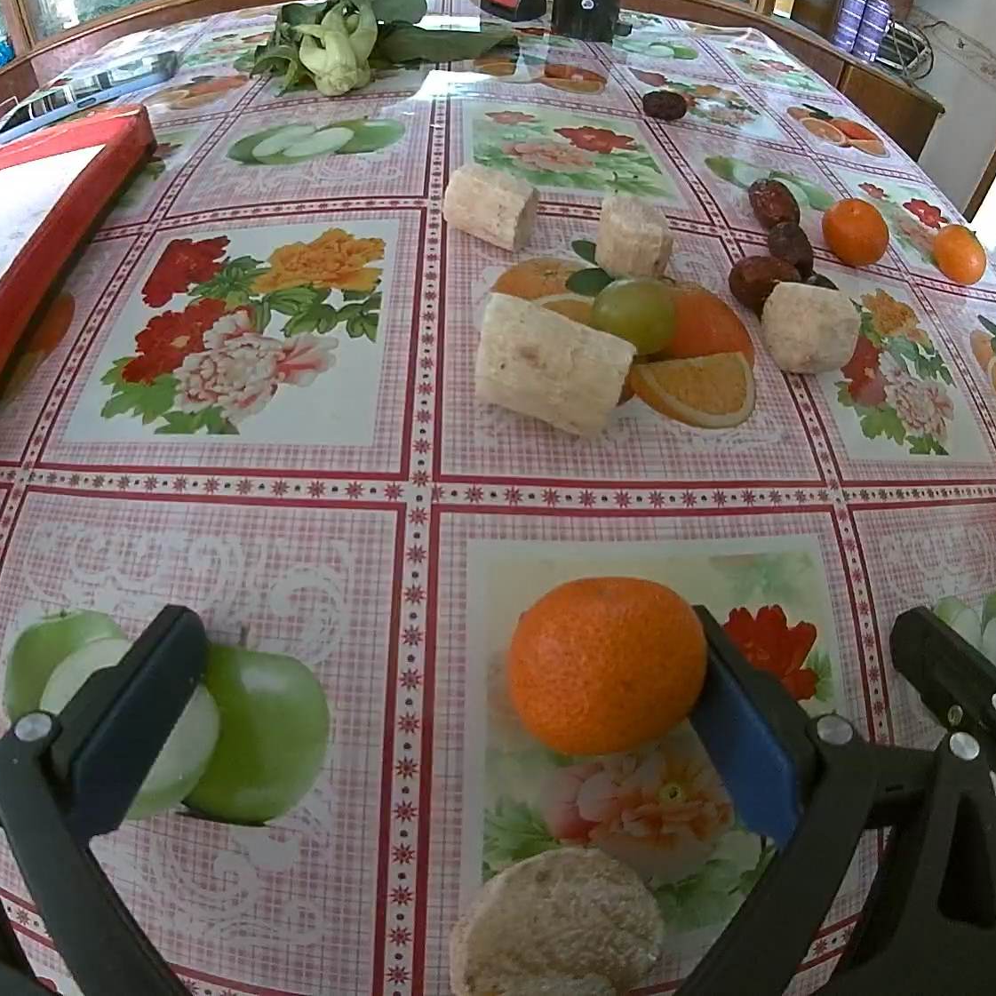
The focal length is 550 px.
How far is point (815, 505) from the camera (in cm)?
12.6
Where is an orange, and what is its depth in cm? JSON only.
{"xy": [606, 665], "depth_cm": 8.1}
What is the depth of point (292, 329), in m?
0.159
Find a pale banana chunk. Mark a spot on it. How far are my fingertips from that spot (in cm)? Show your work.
Where the fingertips would meet: at (432, 595), depth ≈ 13.1 cm
Pale banana chunk: at (541, 364), depth ≈ 12.1 cm
Ahead = object depth − fingertip depth = 12.1 − 13.1 = -1.0 cm
Right of the fingertips ≈ 2.5 cm
Down from the fingertips ≈ -5.5 cm
Distance = √(ahead² + right² + down²) = √((-1.0)² + 2.5² + (-5.5)²) = 6.1 cm
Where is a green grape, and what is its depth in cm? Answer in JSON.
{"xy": [630, 307], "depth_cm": 14.0}
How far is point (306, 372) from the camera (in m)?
0.150
